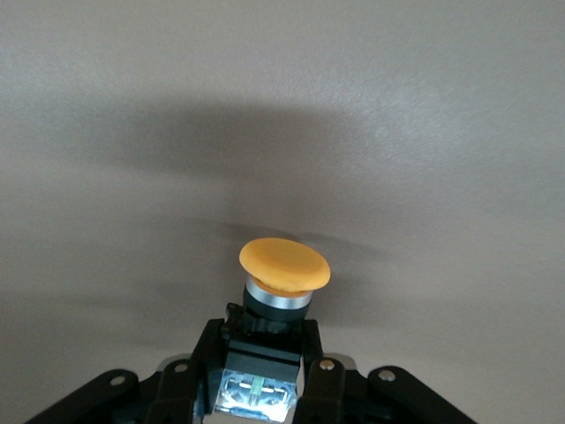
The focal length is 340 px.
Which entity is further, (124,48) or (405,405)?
(124,48)

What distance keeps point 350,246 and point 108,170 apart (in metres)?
0.130

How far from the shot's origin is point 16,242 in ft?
0.603

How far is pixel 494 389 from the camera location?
192 mm

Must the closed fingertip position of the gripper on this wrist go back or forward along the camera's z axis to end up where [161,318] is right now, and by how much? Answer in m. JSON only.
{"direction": "forward", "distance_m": 0.027}

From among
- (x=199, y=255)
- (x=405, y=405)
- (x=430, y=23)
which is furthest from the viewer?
(x=199, y=255)

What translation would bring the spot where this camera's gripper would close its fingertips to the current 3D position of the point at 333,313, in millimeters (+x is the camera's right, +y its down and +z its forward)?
(37, -6, 22)

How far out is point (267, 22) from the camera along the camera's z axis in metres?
0.153

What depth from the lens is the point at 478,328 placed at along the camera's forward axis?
18.4cm

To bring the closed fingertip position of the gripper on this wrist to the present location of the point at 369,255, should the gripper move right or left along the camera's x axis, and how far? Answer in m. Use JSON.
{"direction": "right", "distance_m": 0.055}

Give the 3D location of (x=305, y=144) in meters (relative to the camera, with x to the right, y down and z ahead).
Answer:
(0.010, -0.033, 0.165)

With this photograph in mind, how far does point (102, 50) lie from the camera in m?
0.159

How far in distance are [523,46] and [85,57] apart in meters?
0.201

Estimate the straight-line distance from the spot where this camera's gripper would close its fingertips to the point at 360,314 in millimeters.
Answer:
56

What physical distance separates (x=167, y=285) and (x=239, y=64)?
0.120 m

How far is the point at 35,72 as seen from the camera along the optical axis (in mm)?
163

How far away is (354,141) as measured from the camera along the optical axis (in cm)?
16.4

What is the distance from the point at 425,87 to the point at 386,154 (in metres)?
0.035

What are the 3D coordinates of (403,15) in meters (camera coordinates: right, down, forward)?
(0.052, -0.088, 0.150)

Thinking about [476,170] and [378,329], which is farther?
[378,329]

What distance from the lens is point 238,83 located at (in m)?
0.160

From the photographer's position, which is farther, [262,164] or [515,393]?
[515,393]

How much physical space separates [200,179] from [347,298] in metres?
0.099

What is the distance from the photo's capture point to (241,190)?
172 mm

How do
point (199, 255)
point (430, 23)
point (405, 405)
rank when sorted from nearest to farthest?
point (405, 405) → point (430, 23) → point (199, 255)

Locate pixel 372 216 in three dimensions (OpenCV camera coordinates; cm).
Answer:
(4.4, 0.2, 17.2)

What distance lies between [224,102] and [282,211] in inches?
2.35
